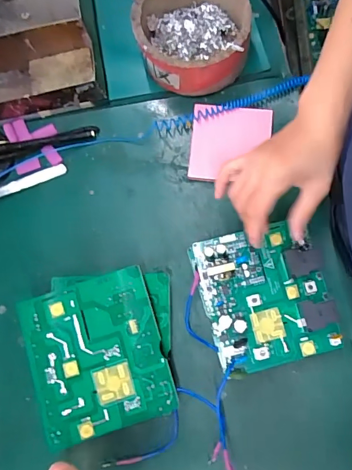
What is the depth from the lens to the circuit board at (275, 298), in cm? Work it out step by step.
Edge pixels: (240, 231), (276, 367)
True size across the line of sight ≈ 13.3 cm
Size in the image = √((276 - 240)² + (367 - 231)²) = 141 px
Focal length ≈ 400 px
Distance = focal length × true size / size in the image = 400 × 13.3 / 141 = 37.7 cm
